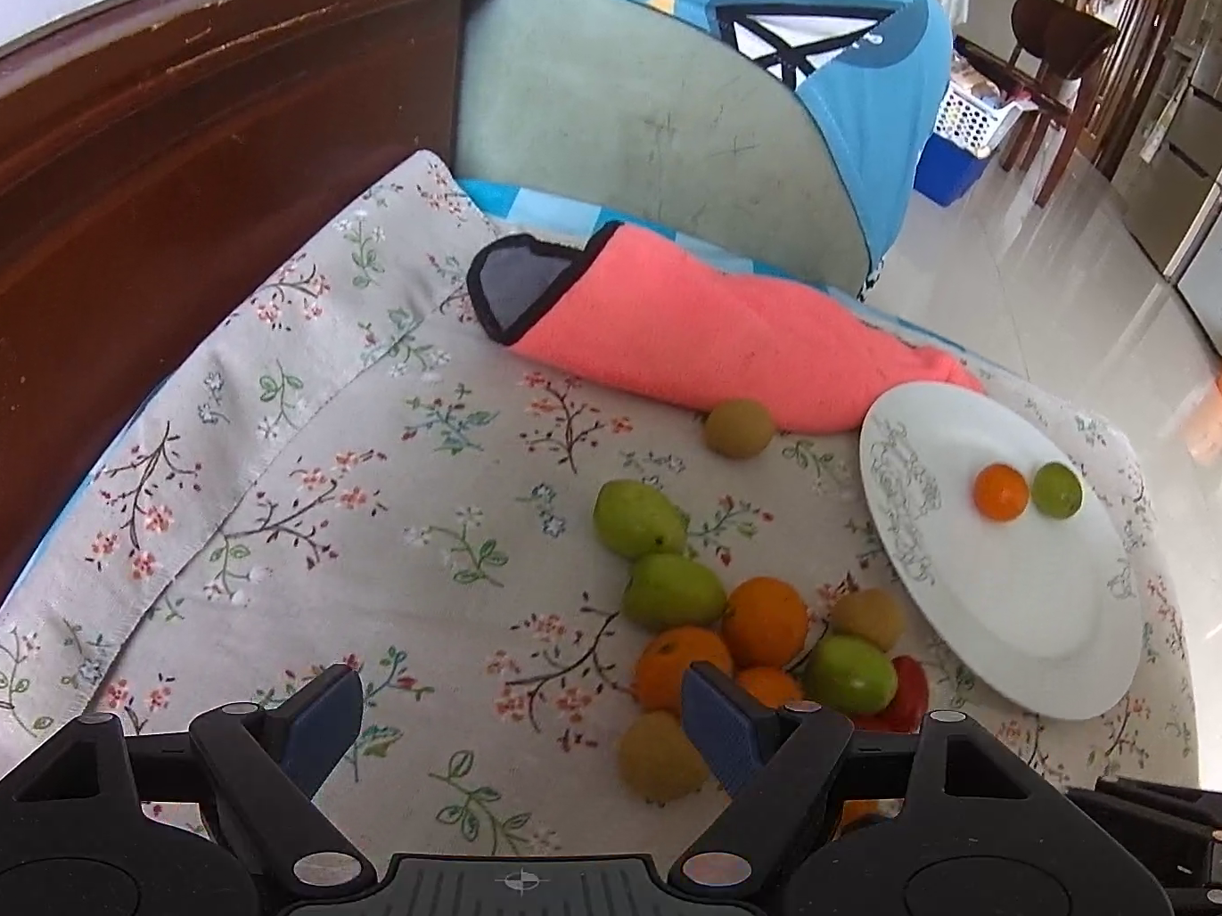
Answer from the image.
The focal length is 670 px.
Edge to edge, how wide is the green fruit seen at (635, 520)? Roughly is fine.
33 mm
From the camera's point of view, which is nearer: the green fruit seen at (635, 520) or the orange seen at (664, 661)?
The orange
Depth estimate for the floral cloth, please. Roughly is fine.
262 mm
